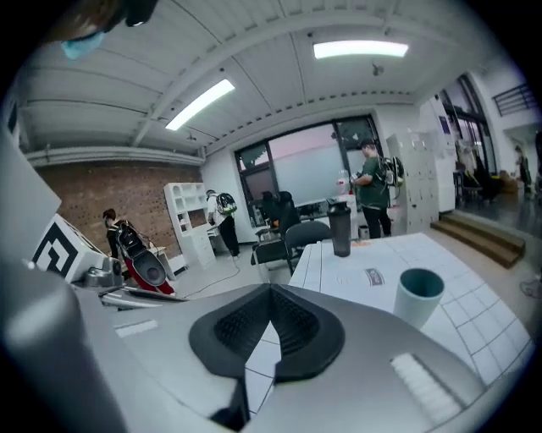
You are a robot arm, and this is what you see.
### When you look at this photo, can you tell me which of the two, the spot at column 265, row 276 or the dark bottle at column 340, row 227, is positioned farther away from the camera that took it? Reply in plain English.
The spot at column 265, row 276 is further away.

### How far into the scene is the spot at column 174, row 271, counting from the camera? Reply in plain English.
217 cm.

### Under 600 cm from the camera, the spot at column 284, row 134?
yes

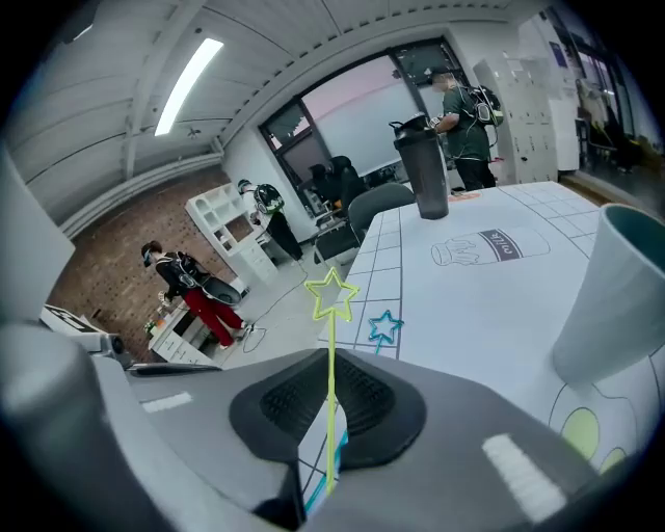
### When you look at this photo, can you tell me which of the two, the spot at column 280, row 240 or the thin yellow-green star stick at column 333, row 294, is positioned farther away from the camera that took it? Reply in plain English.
The spot at column 280, row 240 is further away.

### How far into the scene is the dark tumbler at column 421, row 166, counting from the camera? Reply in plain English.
26 cm.

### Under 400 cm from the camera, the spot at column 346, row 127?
yes

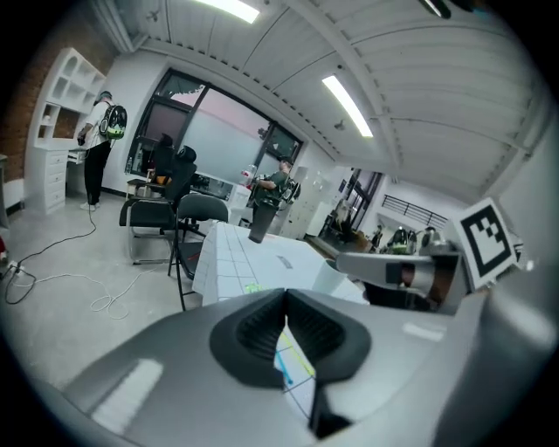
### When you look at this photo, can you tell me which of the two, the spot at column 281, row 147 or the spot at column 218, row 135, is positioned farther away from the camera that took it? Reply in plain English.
The spot at column 281, row 147 is further away.

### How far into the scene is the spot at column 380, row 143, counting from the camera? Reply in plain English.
207 cm.

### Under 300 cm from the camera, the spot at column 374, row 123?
yes

